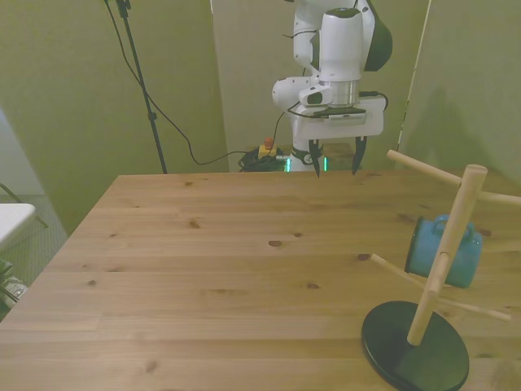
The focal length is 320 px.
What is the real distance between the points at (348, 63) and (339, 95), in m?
0.063
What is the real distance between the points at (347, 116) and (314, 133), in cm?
7.8
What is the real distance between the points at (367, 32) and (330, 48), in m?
0.131
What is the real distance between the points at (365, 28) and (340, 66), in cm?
14.1
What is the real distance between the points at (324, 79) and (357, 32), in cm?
10.3
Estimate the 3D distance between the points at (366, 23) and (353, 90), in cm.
19.6
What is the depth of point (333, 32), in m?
0.616
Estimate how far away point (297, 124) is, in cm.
70.9
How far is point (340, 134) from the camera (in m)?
0.724
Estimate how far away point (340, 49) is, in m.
0.622
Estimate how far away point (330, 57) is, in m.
0.636
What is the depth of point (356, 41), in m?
0.620
